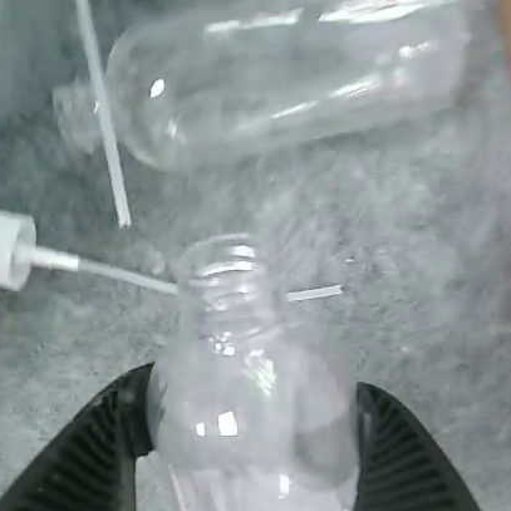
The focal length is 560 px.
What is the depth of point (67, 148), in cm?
18.9
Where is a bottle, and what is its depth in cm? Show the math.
Position in the image: (207, 87)
Edge pixels: (111, 106), (468, 31)
Size in pixels = sqrt((468 - 111)^2 + (106 - 31)^2) = 365 px
True size ≈ 12.2 cm
Depth = focal length * true size / size in pixels = 560 * 12.2 / 365 = 18.7 cm
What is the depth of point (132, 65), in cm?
18.3
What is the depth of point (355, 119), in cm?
19.3
